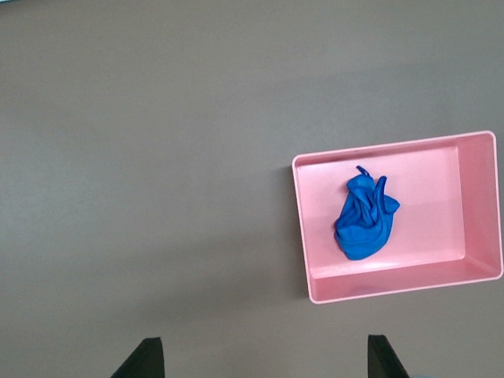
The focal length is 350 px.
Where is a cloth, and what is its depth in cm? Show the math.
Location: (363, 226)
Opposite edges: (352, 259), (377, 183)
Apparent span = sqrt((377 - 352)^2 + (259 - 183)^2) = 80 px
True span: about 14.5 cm
Depth = focal length * true span / apparent span = 350 * 14.5 / 80 = 63.4 cm
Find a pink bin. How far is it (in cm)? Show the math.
Location: (444, 242)
Opposite edges: (301, 230), (498, 205)
Apparent span = sqrt((498 - 301)^2 + (230 - 205)^2) = 199 px
True span: about 33.3 cm
Depth = focal length * true span / apparent span = 350 * 33.3 / 199 = 58.6 cm
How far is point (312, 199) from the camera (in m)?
0.637
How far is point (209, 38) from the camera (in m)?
0.601
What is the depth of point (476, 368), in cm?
67.8
